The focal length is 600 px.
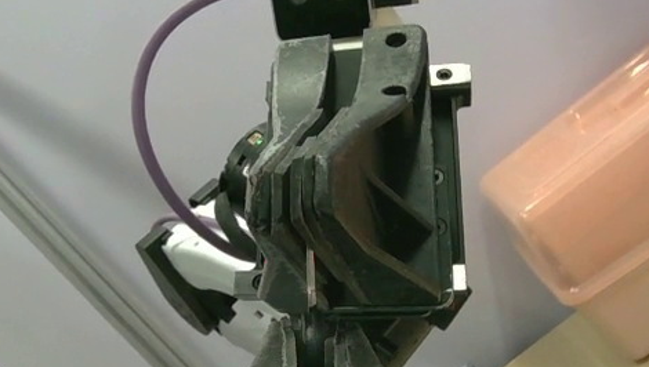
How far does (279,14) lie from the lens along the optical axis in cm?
25.8

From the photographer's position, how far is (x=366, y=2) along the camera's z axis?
9.91 inches

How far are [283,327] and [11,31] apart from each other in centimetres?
75.3

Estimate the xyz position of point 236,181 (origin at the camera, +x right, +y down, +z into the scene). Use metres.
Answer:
(-0.045, -0.001, 0.312)

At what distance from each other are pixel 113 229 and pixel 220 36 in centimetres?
28.9

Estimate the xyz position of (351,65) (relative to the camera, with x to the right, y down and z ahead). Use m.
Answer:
(0.010, -0.043, 0.219)

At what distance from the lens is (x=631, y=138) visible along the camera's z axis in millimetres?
552

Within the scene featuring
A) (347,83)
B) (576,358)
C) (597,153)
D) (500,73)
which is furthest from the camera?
(500,73)

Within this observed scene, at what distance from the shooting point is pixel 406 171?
0.196 m

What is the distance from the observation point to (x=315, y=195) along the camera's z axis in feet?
0.411

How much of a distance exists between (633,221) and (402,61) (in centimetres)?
45.2

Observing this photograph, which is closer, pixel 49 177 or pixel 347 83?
pixel 347 83

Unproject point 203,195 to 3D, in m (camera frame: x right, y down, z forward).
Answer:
(-0.104, 0.010, 0.518)

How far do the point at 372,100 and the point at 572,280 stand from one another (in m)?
0.477

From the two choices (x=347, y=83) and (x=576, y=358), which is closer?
(x=347, y=83)

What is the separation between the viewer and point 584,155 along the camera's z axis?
0.575m

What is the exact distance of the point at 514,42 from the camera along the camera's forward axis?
2.435 feet

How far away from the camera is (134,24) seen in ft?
2.411

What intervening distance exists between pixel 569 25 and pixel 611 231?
29.5cm

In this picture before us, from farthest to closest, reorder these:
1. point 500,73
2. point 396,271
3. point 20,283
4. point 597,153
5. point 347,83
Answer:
point 20,283, point 500,73, point 597,153, point 347,83, point 396,271

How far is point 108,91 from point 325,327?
2.298 feet

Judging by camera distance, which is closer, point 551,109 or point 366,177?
point 366,177

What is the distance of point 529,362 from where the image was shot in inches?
29.16
